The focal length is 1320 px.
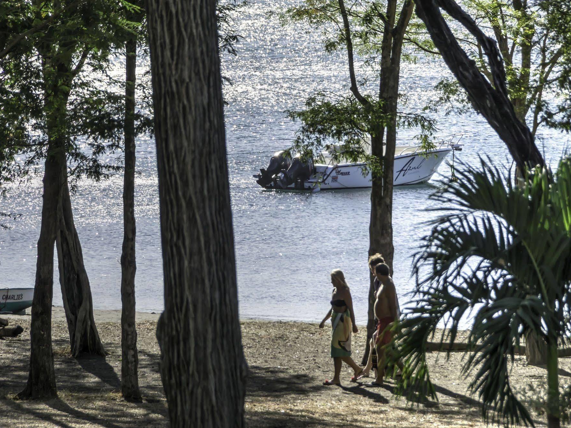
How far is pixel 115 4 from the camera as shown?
17.6 m

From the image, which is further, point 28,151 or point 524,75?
point 524,75

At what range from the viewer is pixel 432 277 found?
8693 mm

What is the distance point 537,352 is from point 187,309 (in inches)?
515

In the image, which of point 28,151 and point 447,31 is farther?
point 28,151

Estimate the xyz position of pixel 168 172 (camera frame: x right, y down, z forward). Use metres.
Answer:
(-0.63, -0.22, 7.16)

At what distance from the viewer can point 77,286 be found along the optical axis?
25.0m

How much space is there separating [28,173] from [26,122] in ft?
17.2

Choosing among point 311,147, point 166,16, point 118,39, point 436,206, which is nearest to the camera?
point 166,16

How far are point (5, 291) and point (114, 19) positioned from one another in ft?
67.5

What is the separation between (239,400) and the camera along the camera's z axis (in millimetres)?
7266

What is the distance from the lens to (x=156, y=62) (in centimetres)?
723

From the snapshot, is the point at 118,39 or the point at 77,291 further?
the point at 77,291

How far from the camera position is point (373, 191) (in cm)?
2187

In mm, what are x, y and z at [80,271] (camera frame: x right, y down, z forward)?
(-3824, 1075, 24649)

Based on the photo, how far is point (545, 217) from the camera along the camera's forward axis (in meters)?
8.40

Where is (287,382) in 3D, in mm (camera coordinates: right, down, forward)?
(32, 2565, 20156)

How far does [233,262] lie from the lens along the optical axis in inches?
292

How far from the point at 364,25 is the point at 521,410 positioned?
52.6 ft

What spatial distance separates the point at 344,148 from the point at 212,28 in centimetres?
1478

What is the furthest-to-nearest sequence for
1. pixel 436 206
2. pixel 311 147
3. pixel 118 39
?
pixel 311 147
pixel 118 39
pixel 436 206

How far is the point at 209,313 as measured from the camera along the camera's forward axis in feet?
23.3

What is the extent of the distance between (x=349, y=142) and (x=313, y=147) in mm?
1051
